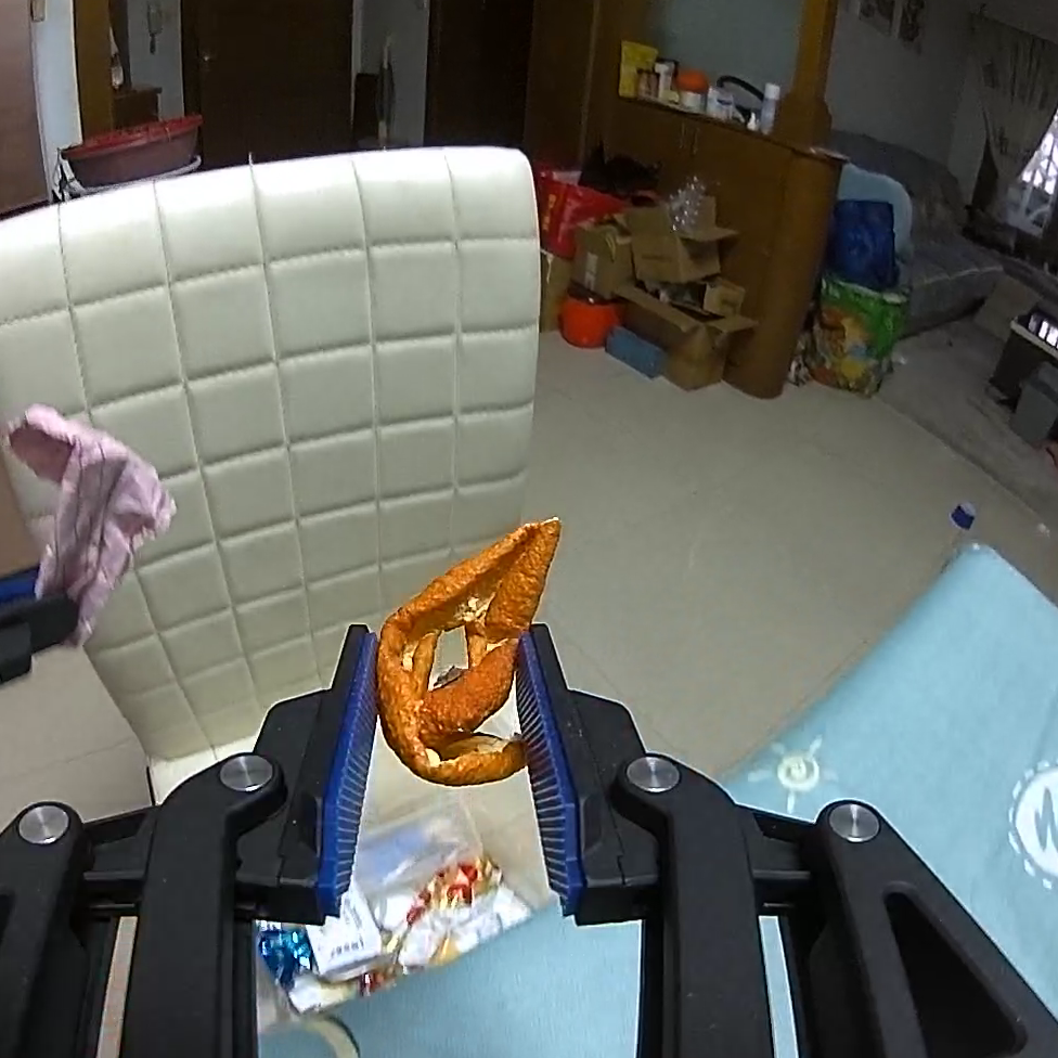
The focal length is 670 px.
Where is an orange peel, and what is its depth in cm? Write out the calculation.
Location: (489, 595)
Edge pixels: (380, 632), (515, 653)
Size in pixels = √((515 − 380)² + (653 − 632)²) = 137 px
Real size ≈ 2.5 cm
Distance = focal length × real size / size in pixels = 670 × 2.5 / 137 = 12.2 cm
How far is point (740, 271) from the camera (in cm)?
194.6
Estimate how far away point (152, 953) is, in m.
0.048
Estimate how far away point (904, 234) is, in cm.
200.6
